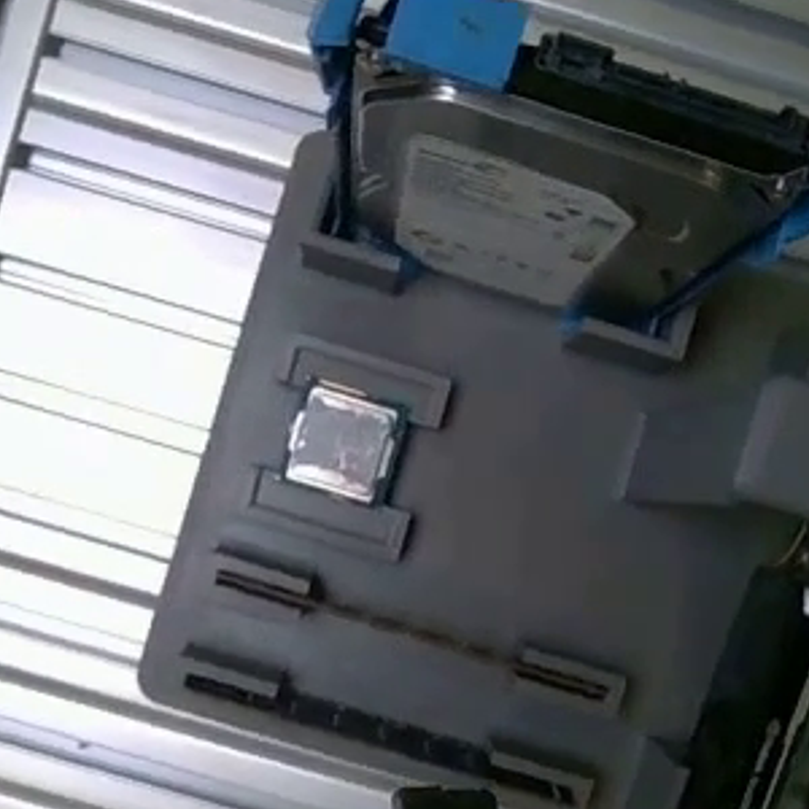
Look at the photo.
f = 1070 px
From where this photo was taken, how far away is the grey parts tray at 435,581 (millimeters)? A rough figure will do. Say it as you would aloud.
three hundred sixty-seven millimetres

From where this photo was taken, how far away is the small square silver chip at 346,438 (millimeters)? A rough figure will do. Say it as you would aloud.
three hundred fifty-five millimetres

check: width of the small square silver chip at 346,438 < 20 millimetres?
nope

